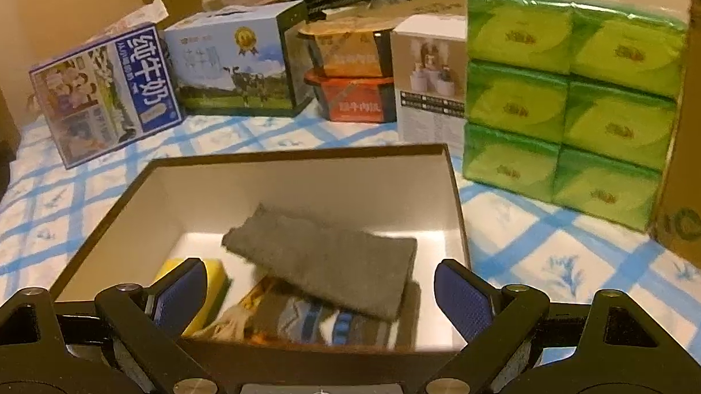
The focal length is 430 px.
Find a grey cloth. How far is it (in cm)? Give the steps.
Pixel: (358, 271)
Endpoints: (227, 233), (405, 281)
Span in the image = √((405 - 227)² + (281 - 233)²) = 184 px
Real span ≈ 17.6 cm
Depth = focal length × real span / span in the image = 430 × 17.6 / 184 = 41.1 cm
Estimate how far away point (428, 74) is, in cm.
58.2
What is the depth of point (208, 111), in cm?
89.6
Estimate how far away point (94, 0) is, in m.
1.320
